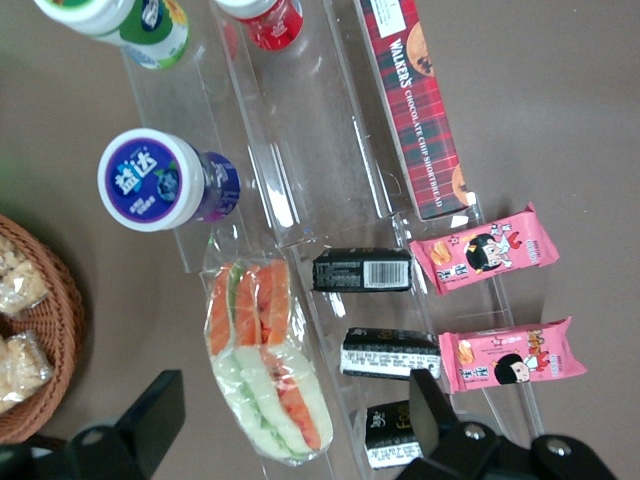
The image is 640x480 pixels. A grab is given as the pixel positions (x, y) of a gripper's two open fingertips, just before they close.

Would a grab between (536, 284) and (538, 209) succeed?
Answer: No

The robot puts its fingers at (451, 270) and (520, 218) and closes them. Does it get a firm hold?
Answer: No

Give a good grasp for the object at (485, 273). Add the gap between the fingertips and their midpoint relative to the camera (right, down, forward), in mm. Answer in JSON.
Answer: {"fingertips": [[467, 214], [490, 280]], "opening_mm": 68, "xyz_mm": [149, 7, 370]}

